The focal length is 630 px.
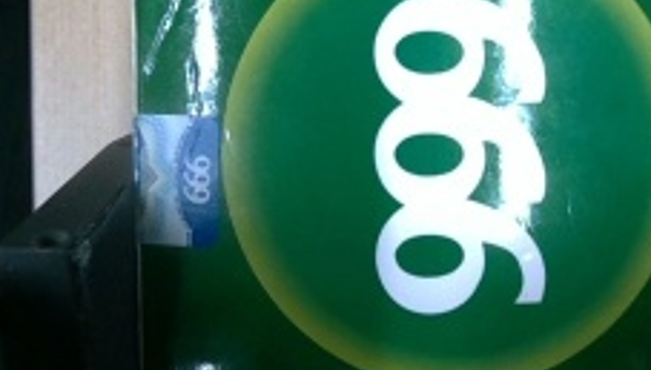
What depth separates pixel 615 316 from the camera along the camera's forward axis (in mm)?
77

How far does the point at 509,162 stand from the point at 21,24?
1.001 feet

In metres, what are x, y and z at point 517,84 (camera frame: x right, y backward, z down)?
(0.023, -0.074, -0.012)

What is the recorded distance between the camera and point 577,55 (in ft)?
0.24

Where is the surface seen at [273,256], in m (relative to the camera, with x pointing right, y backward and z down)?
(-0.006, -0.079, 0.009)

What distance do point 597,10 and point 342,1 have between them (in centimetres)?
3.1

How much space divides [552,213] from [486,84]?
1.8 cm

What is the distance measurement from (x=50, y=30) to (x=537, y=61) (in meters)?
0.15

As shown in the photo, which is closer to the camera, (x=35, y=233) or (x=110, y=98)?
(x=35, y=233)

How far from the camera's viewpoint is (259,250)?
79 millimetres

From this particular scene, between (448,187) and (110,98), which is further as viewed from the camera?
(110,98)

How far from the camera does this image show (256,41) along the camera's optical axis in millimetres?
75

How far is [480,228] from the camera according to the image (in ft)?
0.25

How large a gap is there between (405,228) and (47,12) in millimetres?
146

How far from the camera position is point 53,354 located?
71mm

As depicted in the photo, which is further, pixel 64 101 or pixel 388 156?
pixel 64 101

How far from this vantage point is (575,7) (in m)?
0.07

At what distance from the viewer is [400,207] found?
77 millimetres

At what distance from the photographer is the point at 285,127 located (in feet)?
0.25

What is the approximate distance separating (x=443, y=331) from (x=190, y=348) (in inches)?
1.23

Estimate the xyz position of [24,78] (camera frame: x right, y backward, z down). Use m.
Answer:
(-0.140, -0.301, -0.050)
